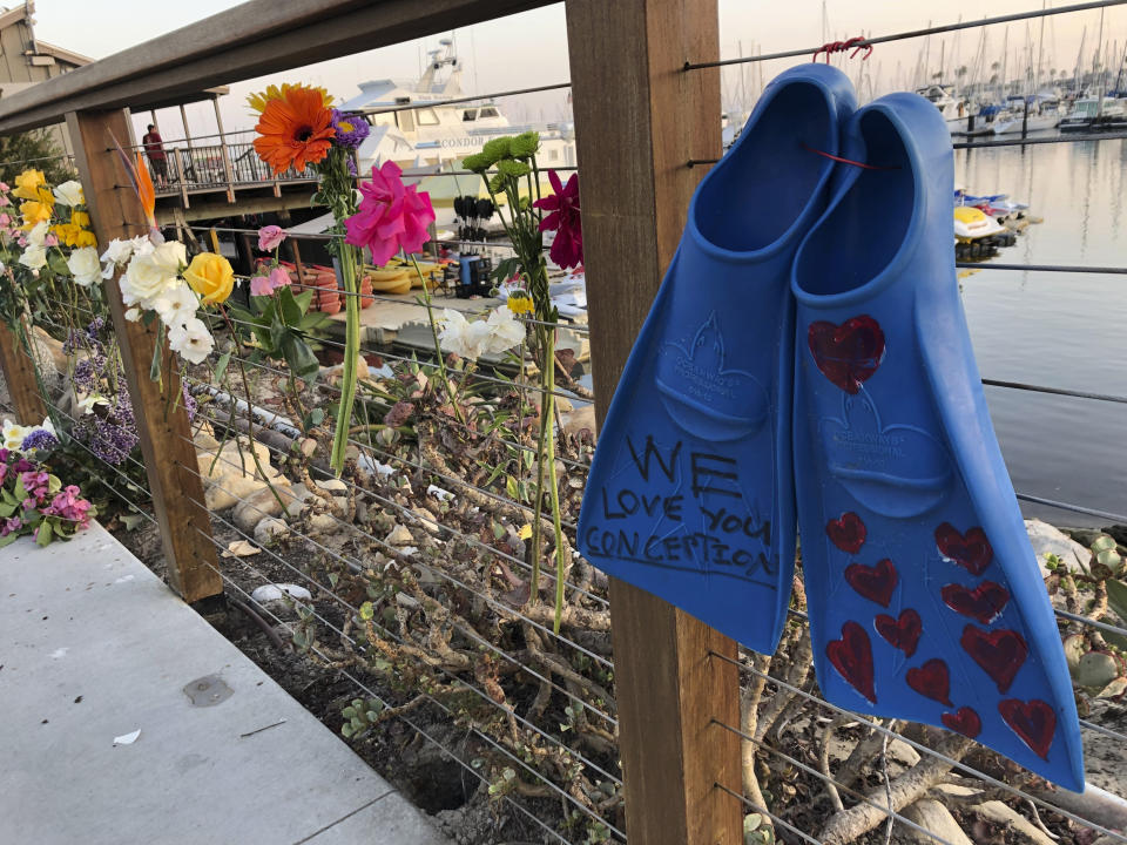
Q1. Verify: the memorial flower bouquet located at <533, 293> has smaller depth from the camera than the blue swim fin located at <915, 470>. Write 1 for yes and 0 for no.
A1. 0

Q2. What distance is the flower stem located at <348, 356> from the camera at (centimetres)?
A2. Depth: 175 centimetres.

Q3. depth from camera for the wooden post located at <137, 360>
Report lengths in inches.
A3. The depth is 100 inches.

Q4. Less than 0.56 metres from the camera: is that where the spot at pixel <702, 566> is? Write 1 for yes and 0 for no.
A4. 0

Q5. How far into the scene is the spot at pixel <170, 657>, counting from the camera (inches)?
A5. Approximately 96 inches.

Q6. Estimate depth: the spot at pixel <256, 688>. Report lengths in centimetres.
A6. I'd say 231 centimetres.

